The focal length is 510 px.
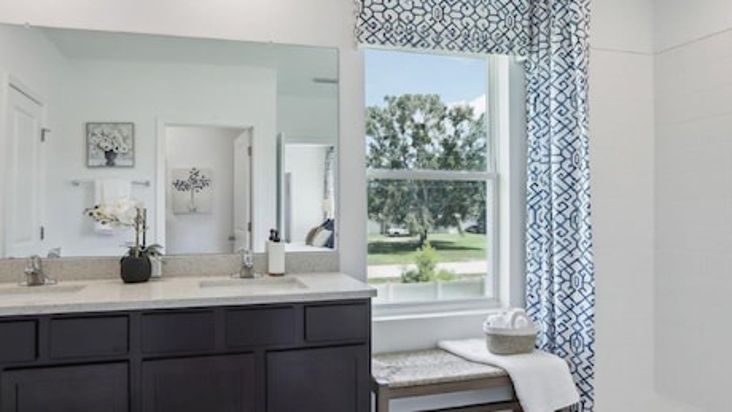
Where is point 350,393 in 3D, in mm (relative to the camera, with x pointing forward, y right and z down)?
(2243, -71, 815)

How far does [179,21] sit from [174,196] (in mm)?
878

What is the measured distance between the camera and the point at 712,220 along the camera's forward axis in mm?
3166

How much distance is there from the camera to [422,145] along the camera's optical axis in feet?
10.4

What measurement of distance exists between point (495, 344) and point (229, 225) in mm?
1546

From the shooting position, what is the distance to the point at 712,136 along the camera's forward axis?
10.4 feet

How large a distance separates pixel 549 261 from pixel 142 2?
8.43 feet

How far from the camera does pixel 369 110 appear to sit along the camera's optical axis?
9.93 feet

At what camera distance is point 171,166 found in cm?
251

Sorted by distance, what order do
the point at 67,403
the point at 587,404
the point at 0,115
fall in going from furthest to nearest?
1. the point at 587,404
2. the point at 0,115
3. the point at 67,403

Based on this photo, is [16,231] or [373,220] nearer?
[16,231]

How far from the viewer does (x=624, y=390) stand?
11.1 ft

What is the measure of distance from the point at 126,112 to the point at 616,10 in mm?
2997

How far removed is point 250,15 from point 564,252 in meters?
2.11

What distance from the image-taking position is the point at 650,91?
3.47 meters

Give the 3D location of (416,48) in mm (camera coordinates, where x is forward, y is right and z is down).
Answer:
(2911, 273, -883)

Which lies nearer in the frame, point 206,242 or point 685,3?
point 206,242

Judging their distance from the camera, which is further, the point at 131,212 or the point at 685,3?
the point at 685,3

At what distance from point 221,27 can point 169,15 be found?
262 mm

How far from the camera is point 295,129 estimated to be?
2.71 meters

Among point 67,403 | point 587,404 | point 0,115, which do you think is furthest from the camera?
point 587,404

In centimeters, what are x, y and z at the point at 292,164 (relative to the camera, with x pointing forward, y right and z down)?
(270, -40, -22)

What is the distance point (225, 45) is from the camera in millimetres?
2573
